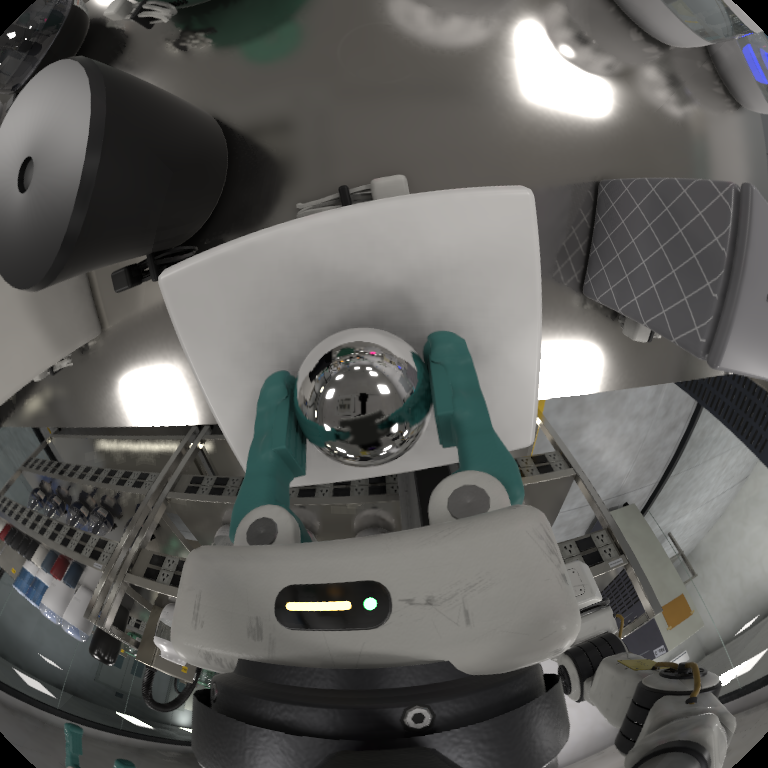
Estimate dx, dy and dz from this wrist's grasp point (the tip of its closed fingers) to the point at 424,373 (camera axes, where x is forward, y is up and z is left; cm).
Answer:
(-2.2, 0.0, -2.1)

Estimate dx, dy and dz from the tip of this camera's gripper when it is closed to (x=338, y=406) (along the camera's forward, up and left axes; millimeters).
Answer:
(-35, -10, 5)

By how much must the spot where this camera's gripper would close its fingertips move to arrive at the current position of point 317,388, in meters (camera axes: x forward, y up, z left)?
(-0.032, -0.005, 0.011)

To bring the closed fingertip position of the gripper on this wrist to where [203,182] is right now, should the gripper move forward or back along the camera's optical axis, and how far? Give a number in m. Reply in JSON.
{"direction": "forward", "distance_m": 0.062}

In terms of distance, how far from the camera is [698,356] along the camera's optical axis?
0.142m

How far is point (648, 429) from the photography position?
1.811 meters

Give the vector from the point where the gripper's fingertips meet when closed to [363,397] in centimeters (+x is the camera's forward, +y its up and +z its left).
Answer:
(-3.5, -0.7, -0.3)

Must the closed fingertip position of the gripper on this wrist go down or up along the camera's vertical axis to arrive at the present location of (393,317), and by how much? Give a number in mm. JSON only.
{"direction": "up", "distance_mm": 23}

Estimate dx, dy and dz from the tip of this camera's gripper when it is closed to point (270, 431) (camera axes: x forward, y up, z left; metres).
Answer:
(-0.025, -0.019, 0.029)

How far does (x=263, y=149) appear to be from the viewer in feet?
0.709

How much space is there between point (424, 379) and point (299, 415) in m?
0.042

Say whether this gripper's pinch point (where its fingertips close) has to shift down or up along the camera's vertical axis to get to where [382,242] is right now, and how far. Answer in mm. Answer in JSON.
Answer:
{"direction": "up", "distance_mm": 50}

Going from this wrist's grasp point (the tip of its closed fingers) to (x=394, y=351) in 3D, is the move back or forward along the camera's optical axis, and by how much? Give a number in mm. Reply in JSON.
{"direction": "back", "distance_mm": 28}

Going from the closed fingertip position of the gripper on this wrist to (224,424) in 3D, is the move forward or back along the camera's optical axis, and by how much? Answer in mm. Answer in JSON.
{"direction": "forward", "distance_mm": 25}

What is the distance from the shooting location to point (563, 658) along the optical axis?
0.299m

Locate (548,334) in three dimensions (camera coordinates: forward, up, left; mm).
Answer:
(314, 55, -184)

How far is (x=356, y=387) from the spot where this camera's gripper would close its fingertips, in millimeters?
35

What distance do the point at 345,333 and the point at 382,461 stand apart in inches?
1.71

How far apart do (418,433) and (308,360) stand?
0.140 feet

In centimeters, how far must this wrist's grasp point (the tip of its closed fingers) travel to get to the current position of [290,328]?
3.7
